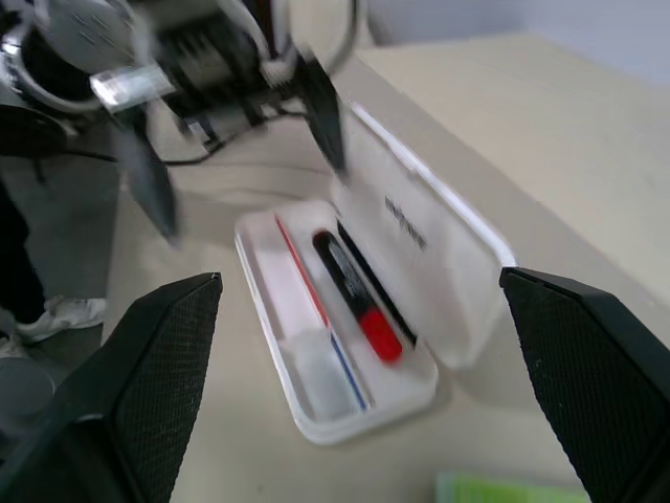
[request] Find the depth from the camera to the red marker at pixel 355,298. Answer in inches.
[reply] Approximately 11.3 inches
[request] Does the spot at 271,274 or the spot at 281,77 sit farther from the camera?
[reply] The spot at 271,274
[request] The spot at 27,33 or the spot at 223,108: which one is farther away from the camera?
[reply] The spot at 27,33
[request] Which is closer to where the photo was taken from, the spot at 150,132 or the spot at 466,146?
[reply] The spot at 150,132
